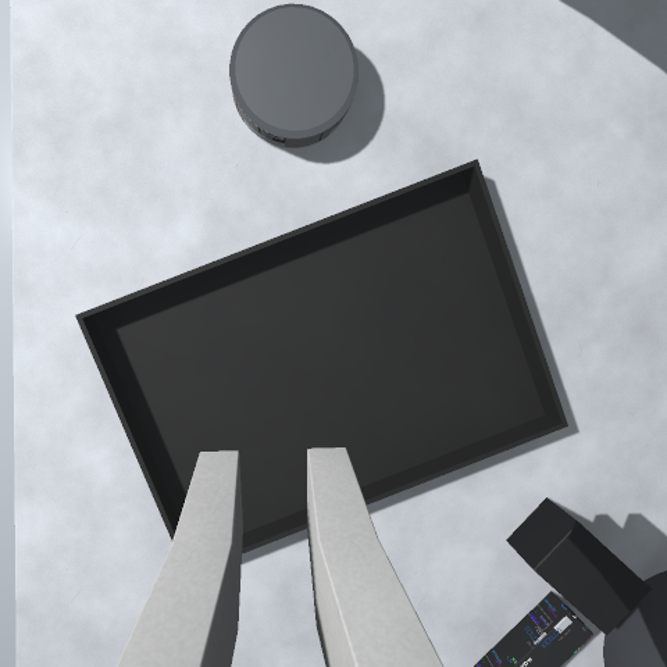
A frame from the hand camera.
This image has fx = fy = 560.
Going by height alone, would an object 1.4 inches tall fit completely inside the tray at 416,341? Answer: No.
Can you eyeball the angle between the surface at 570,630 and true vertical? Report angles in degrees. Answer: 90
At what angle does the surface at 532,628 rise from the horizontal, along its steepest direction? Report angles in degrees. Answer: 90
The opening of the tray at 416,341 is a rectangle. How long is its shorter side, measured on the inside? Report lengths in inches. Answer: 7.6
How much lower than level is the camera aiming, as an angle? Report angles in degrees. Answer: 81
